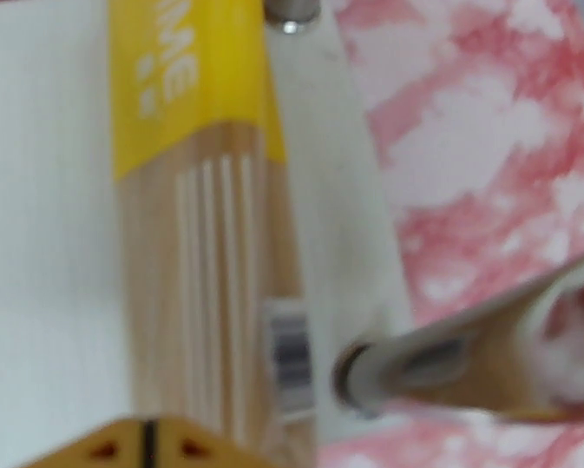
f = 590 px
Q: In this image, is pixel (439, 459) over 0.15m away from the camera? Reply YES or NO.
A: YES
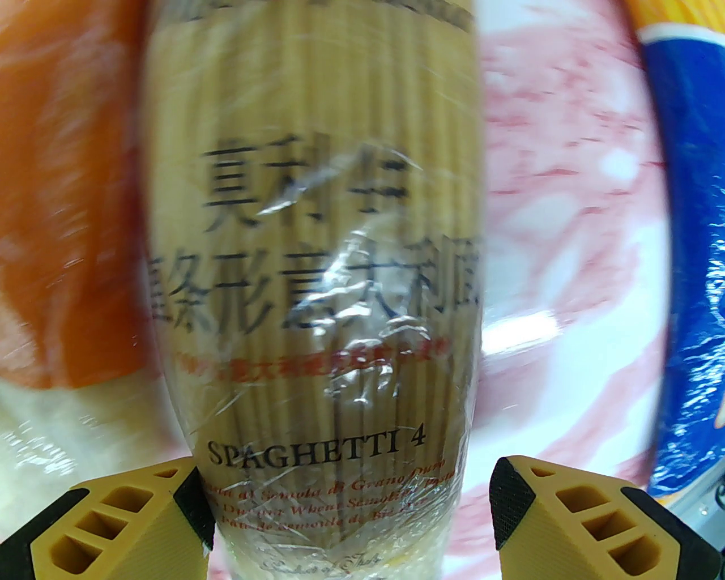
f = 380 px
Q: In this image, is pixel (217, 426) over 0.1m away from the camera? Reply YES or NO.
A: NO
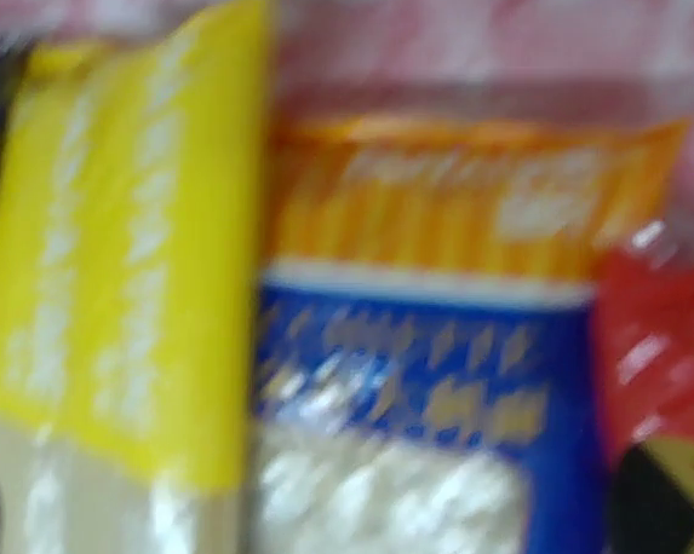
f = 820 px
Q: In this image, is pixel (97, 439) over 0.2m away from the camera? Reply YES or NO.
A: YES
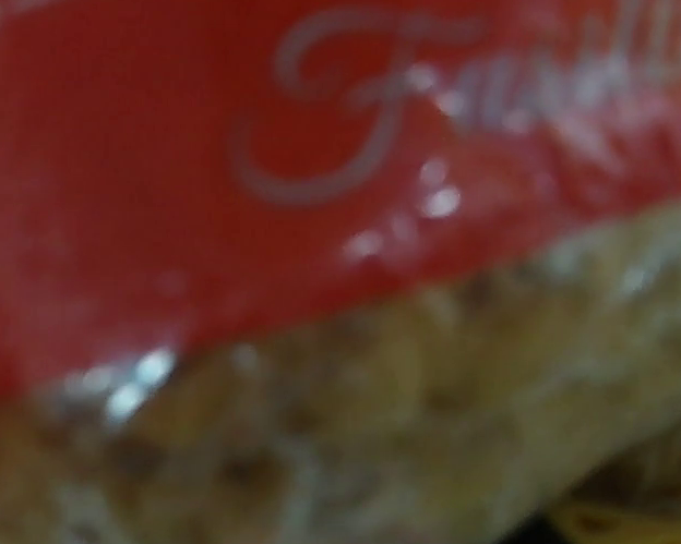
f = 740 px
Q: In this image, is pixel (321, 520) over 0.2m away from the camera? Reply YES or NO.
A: NO
